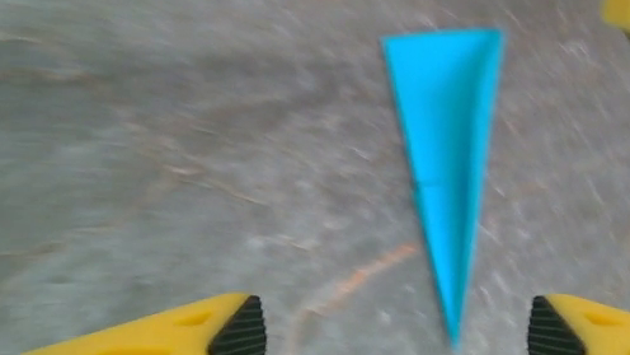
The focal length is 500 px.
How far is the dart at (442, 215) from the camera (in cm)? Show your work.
Actual size ≈ 18.2 cm
Endpoints: (442, 31), (442, 317)
Size in the image = 317 − 31 = 286 px
Depth = focal length × actual size / size in the image = 500 × 18.2 / 286 = 31.8 cm
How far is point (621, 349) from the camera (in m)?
0.07
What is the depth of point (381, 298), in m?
0.27
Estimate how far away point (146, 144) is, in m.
0.24
